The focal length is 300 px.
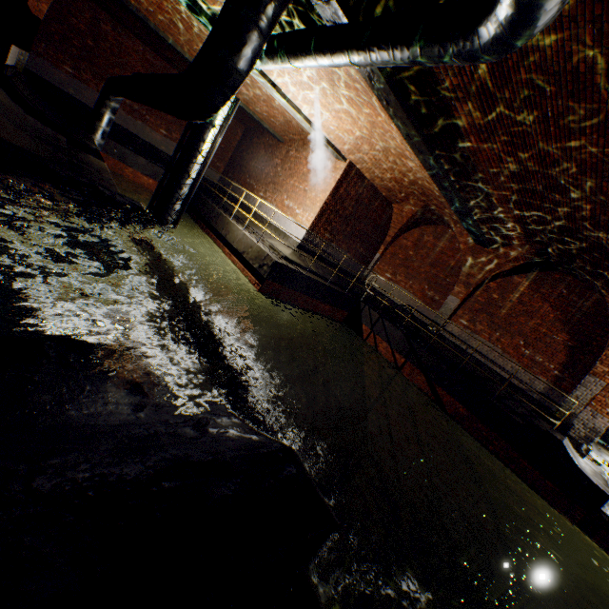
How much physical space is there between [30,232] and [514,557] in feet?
39.7

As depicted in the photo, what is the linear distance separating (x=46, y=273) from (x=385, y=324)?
1090 centimetres

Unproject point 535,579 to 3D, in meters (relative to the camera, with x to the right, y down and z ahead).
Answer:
(5.91, 7.06, 7.80)

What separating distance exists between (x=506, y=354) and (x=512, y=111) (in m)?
8.77

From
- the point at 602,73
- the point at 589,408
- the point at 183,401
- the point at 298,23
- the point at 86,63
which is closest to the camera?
the point at 183,401

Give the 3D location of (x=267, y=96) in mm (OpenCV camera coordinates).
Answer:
(-1422, -8071, 11820)

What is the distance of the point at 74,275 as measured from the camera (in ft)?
10.4

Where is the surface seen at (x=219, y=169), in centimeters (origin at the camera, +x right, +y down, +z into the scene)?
(-533, -842, 1905)

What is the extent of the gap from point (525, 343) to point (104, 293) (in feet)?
41.5

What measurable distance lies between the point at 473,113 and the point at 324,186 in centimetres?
734

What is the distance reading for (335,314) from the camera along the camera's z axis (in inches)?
504

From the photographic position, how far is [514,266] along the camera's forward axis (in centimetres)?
1152

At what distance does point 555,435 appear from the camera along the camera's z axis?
8.16m

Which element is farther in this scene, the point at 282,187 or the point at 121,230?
the point at 282,187

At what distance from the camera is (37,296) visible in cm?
247

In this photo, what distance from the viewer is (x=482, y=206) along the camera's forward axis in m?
8.81

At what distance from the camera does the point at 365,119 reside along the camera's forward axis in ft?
28.3

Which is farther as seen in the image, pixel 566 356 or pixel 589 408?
pixel 566 356

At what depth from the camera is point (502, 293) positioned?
11.7 meters

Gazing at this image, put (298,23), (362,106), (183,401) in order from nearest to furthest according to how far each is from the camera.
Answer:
(183,401), (298,23), (362,106)

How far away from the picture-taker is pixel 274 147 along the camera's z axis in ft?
51.9

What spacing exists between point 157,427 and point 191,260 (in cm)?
1336

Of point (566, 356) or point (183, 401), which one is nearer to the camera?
point (183, 401)
